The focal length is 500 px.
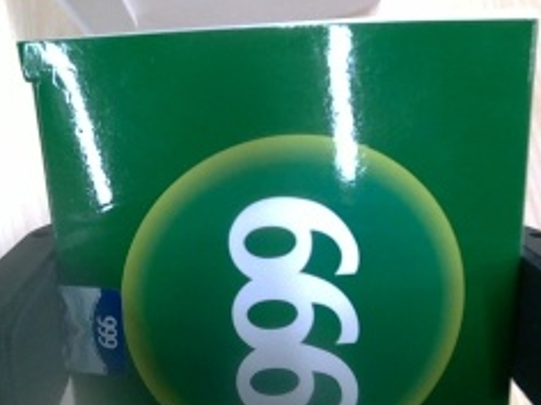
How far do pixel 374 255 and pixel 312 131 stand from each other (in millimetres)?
21

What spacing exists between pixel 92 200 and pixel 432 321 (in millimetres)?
56

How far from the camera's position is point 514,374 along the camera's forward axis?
0.280 feet

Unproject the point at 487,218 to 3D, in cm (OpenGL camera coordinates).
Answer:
(3.3, -0.3, -7.8)

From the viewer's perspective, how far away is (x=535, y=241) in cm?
8.7

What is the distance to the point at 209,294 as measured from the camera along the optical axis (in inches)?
3.05

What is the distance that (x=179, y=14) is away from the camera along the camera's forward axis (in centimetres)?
22.0

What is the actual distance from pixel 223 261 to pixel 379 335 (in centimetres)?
2.7

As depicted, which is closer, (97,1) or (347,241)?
(347,241)

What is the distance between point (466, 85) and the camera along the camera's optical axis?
0.074m

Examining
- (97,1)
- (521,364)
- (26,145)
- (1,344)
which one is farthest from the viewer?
(26,145)

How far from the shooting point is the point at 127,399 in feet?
0.268

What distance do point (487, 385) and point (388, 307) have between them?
23 millimetres

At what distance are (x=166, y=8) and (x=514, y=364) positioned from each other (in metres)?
0.185

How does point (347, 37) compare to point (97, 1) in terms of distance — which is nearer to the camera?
point (347, 37)

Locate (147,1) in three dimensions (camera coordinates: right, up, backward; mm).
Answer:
(-49, 80, -196)

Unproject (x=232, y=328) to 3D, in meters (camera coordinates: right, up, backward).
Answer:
(-0.006, -0.020, -0.078)

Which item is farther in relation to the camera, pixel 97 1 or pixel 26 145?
pixel 26 145

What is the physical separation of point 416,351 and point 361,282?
1.5 cm

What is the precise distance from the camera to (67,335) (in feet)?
0.265

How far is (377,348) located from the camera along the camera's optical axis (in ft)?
0.262

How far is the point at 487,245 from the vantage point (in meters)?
0.079

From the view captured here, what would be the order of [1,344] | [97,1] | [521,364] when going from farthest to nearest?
[97,1] > [521,364] > [1,344]
